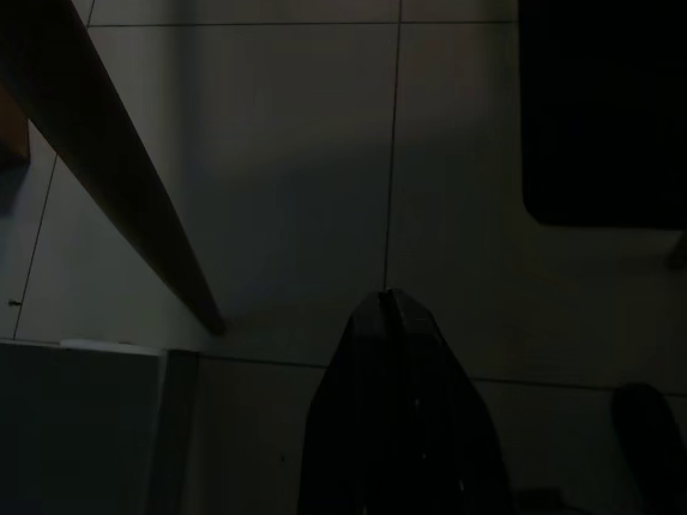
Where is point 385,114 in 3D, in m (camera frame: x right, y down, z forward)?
(0.066, -0.226, 0.754)

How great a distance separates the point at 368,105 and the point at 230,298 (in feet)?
1.21

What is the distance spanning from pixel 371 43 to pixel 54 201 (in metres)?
0.58

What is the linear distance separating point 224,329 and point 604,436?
53.8 centimetres

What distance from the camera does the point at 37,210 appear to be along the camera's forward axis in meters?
0.79

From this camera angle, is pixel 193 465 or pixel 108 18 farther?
pixel 108 18

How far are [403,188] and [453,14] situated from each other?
315mm

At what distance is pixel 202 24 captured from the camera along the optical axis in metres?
0.82

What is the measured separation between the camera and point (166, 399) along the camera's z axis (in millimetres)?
606

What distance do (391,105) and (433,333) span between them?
2.366 ft

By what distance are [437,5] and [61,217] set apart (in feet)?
2.32

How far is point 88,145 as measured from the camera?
264 mm

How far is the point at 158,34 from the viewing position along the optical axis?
828 mm

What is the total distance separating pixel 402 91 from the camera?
75.8cm

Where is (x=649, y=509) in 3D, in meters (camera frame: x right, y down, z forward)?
(0.392, 0.323, 0.608)

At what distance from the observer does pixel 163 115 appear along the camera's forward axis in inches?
31.25

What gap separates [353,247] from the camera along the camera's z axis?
70.8 centimetres

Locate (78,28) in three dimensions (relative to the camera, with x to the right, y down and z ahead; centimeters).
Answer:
(-12.7, -11.0, 22.7)

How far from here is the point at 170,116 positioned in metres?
0.79

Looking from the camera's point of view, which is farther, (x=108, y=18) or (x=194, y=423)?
(x=108, y=18)
